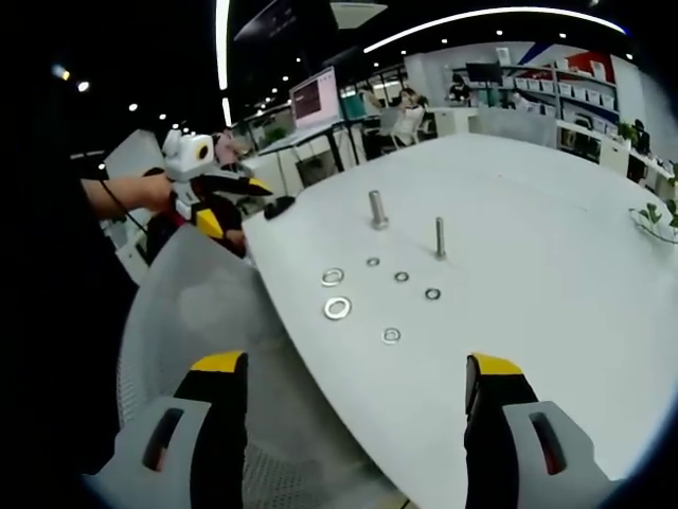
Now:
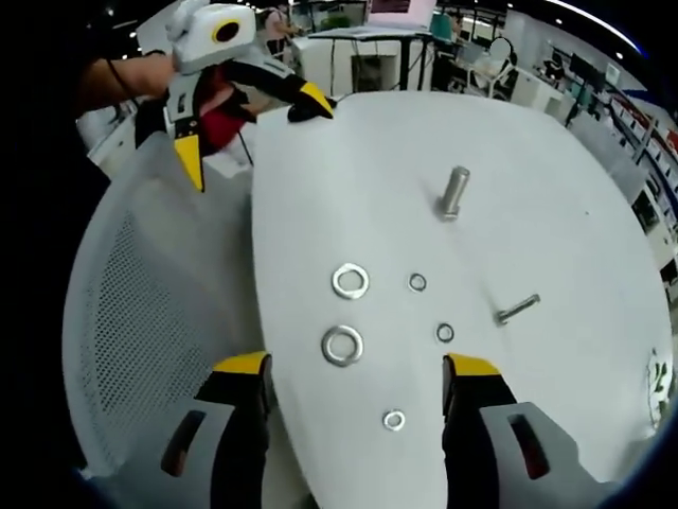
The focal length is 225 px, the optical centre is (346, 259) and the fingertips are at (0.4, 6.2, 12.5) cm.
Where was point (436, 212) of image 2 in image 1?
[373, 226]
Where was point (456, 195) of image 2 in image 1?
[379, 209]
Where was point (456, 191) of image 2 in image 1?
[378, 207]
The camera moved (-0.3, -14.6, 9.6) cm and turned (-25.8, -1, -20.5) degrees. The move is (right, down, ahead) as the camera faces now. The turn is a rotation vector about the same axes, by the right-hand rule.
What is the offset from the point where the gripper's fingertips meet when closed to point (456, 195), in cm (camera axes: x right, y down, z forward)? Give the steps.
Match in image 1: (379, 209)
Lens distortion: too large to triangulate
Depth by eye ≈ 21.0 cm
Right of the camera ≈ 11.5 cm
Down from the camera ≈ -6.7 cm
Offset = (right, down, depth) - fingertips = (11.5, -6.7, 21.0) - (0.4, 6.2, 12.5) = (11.1, -12.9, 8.5) cm
Would closing now pinch that exact spot? no
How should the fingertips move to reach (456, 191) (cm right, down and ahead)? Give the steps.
Match in image 1: (378, 207)
Lens distortion: too large to triangulate
Depth by eye ≈ 20.6 cm
Right of the camera ≈ 11.3 cm
Down from the camera ≈ -7.1 cm
Offset = (right, down, depth) - fingertips = (11.3, -7.1, 20.6) - (0.4, 6.2, 12.5) = (10.9, -13.3, 8.1) cm
Would closing now pinch that exact spot? no
